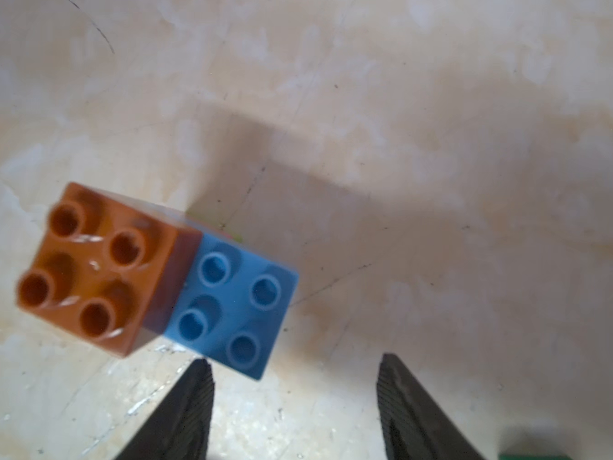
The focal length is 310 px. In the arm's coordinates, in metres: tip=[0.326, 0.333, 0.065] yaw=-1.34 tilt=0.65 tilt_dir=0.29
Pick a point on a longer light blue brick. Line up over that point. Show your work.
Longer light blue brick: pixel (234, 312)
Where the gripper would land: (296, 343)
Error right in the picture ≈ -0.017 m
Error up in the picture ≈ 0.020 m
Picture right, in the arm's axes = (cos(yaw), sin(yaw)) = (cos(-1.34), sin(-1.34)) = (0.229, -0.973)
Picture up, in the arm's axes = (-sin(yaw), cos(yaw)) = (0.973, 0.229)
Move = error right × picture right + error up × picture up = -0.017 × (0.229, -0.973) + 0.020 × (0.973, 0.229) = (0.016, 0.021) m
Target = tip + move = (0.326, 0.333) + (0.016, 0.021) = (0.342, 0.354) m
Distance to move = √(0.016² + 0.021²) = 0.026 m
Already lined up (within 0.02 m)? 0.026 ≥ 0.02, so no
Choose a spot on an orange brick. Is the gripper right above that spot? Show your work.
Orange brick: pixel (97, 266)
Where the gripper would land: (296, 343)
Error right in the picture ≈ -0.046 m
Error up in the picture ≈ 0.032 m
Picture right, in the arm's axes = (cos(yaw), sin(yaw)) = (cos(-1.34), sin(-1.34)) = (0.229, -0.973)
Picture up, in the arm's axes = (-sin(yaw), cos(yaw)) = (0.973, 0.229)
Move = error right × picture right + error up × picture up = -0.046 × (0.229, -0.973) + 0.032 × (0.973, 0.229) = (0.021, 0.052) m
Target = tip + move = (0.326, 0.333) + (0.021, 0.052) = (0.347, 0.385) m
Distance to move = √(0.021² + 0.052²) = 0.056 m
Lined up (within 0.02 m)? 0.056 ≥ 0.02, so no
